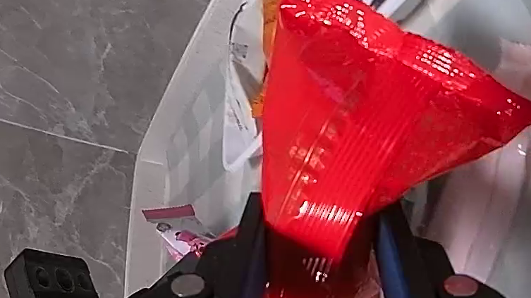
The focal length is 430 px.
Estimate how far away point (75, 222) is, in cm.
65.0
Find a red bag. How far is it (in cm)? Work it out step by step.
Pixel: (372, 110)
Opposite edges: (303, 250), (416, 35)
Apparent span = sqrt((416 - 303)^2 + (250 - 35)^2) = 243 px
Physical span: about 6.2 cm
Depth = focal length * physical span / apparent span = 430 * 6.2 / 243 = 11.0 cm
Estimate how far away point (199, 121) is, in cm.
61.4
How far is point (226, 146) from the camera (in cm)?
40.5
